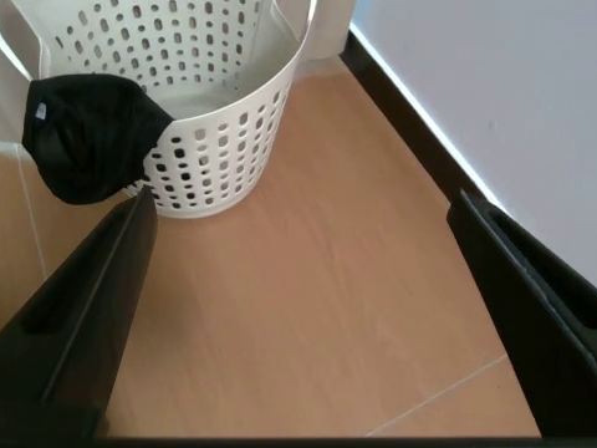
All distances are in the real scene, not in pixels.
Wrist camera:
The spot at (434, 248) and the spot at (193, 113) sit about 61.8 cm from each other.
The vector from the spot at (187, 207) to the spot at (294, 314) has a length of 28.2 cm.
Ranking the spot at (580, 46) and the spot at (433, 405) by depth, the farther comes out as the spot at (433, 405).
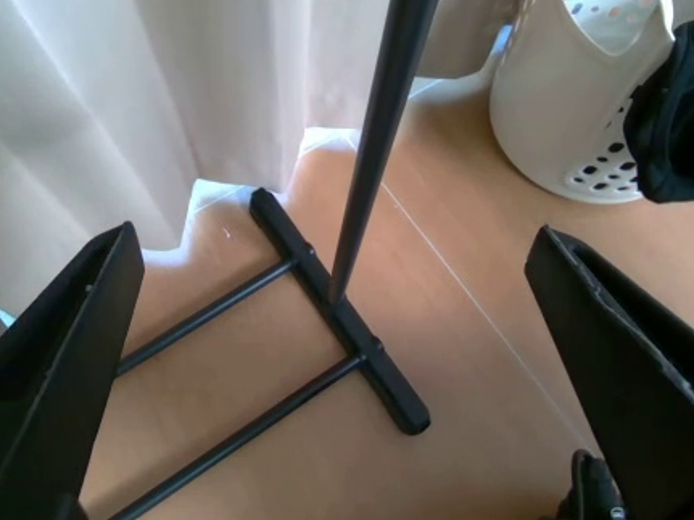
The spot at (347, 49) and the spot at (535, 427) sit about 55.4 cm from each other.
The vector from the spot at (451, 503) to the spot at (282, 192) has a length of 48.3 cm.
